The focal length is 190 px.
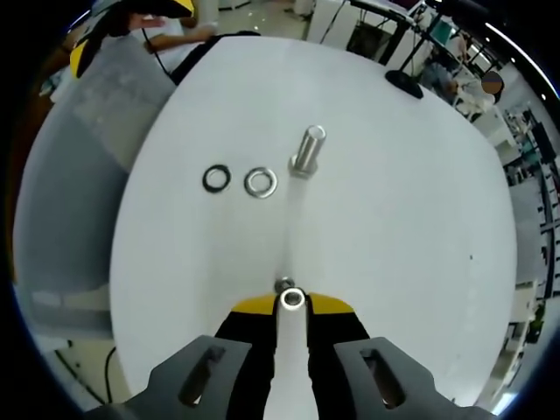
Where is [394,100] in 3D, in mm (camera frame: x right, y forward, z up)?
(219, 277, 231)

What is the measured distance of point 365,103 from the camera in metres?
0.26

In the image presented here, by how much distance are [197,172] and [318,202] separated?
0.472 ft

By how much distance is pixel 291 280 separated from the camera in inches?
7.02

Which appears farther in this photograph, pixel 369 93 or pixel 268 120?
pixel 369 93

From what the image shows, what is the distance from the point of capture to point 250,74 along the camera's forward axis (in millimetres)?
249

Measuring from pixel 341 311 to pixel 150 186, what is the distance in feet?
0.78

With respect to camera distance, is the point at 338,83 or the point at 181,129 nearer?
the point at 181,129

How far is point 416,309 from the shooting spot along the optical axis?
0.599 ft

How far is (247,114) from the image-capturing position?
0.22 meters

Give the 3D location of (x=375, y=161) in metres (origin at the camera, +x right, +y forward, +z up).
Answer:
(0.123, 0.226, 0.072)

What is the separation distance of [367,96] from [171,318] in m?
0.44

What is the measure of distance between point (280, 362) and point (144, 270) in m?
0.18

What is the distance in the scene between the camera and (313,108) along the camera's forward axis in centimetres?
23.8

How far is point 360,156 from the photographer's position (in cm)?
22.5

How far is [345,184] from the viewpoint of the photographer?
8.32 inches

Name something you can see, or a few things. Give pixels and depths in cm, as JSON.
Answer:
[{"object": "small washer", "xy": [290, 300], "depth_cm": 11.8}]

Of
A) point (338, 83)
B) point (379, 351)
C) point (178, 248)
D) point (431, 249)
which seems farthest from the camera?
point (338, 83)
